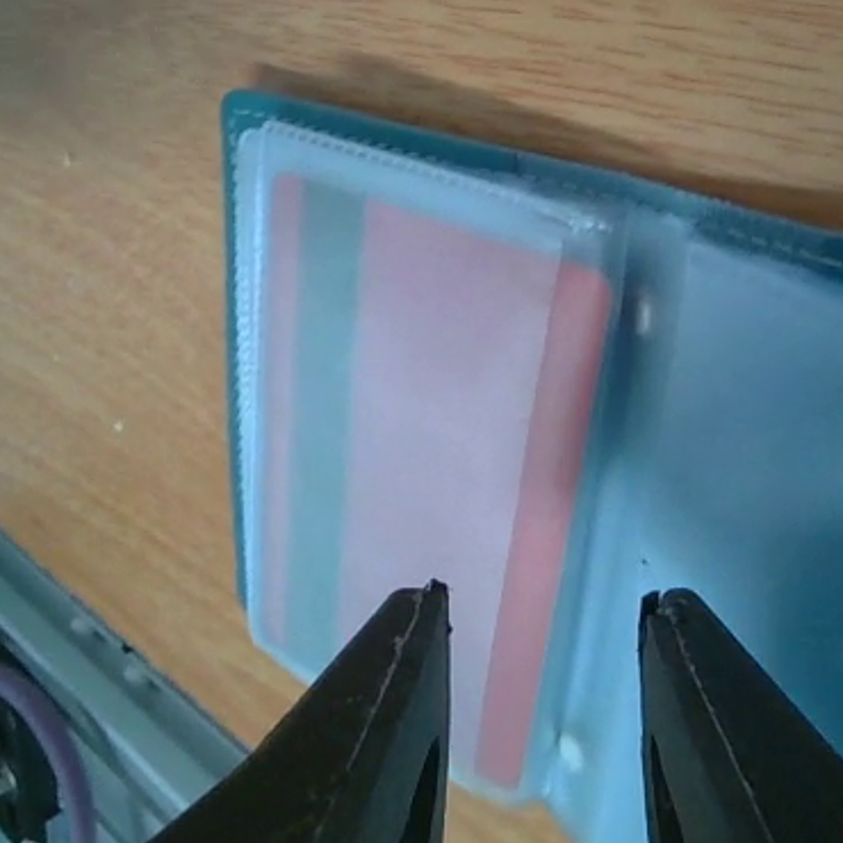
Input: Compute the displacement from the fingertips to the reddish-pink card @ [431, 443] in the end-effector frame. Measure in inches. Tell me briefly.
Output: I'd say 0.6 inches left, 0.1 inches up and 1.2 inches forward.
